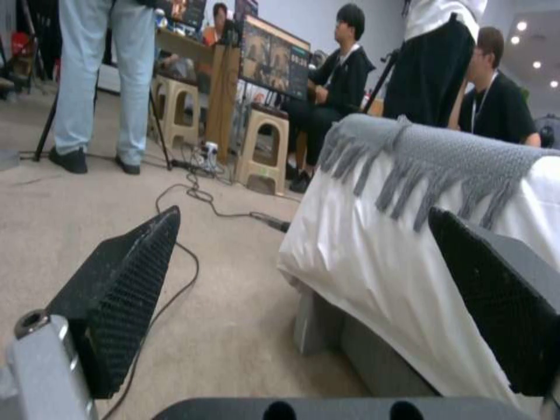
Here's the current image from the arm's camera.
The image puts the spot at pixel [74, 95] at a depth of 120.0 cm.
Depth-wise, of the spot at pixel [377, 137] and the spot at pixel [196, 109], the nearer is the spot at pixel [377, 137].
In this image, the depth of the spot at pixel [298, 94] is roughly 201.1 cm.
The depth at the spot at pixel [378, 248] is 55.0 cm.
The spot at pixel [379, 263] sits 54.6 cm from the camera.
The spot at pixel [275, 172] has a depth from the camera of 194.7 cm.
distance from the spot at pixel [379, 263] to the spot at pixel [275, 172] is roughly 144.6 cm
